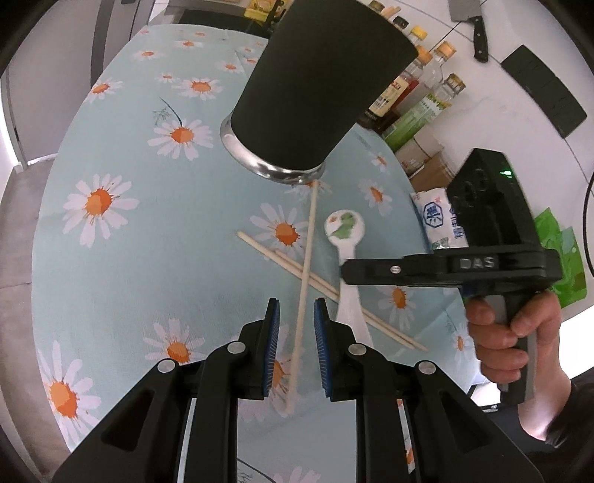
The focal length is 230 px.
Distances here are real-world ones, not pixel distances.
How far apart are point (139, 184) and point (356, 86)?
171 mm

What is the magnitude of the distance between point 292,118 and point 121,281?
0.534 feet

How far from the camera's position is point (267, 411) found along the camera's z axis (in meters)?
0.115

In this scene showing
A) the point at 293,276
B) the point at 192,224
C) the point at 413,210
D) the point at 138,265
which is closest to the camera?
the point at 138,265

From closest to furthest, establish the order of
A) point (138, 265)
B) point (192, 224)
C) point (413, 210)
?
1. point (138, 265)
2. point (192, 224)
3. point (413, 210)

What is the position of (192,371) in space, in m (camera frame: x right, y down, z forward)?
(-0.039, 0.046, 0.070)

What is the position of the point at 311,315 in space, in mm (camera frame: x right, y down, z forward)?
(9, 48, 160)

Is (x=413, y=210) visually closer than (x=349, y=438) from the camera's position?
No

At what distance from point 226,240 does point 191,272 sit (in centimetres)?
3.4

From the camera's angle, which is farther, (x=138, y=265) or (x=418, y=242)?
(x=418, y=242)

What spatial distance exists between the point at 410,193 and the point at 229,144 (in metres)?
0.283

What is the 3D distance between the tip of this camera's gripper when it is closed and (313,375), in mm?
54

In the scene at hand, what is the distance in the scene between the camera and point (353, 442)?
0.125 metres

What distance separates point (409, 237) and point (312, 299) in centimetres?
18.1

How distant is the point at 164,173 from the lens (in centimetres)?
14.8

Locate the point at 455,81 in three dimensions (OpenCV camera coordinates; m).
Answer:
(0.263, -0.279, 0.237)

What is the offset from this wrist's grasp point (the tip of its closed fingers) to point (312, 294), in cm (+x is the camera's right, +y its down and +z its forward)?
(1.1, -0.1, 3.7)

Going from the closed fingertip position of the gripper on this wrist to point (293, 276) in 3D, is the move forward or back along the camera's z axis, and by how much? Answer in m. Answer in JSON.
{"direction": "forward", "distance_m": 0.036}

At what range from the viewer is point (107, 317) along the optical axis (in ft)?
0.303

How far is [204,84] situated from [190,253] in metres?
0.233

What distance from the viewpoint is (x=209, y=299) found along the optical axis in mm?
130

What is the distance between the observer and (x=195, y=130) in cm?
18.0

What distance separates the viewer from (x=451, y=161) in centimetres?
29.4

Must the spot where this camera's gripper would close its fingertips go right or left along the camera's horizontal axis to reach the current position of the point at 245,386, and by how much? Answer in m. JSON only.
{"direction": "left", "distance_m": 0.017}

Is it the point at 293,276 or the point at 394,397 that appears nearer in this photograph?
the point at 394,397

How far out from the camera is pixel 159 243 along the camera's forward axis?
12.7 cm

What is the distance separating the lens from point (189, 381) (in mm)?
65
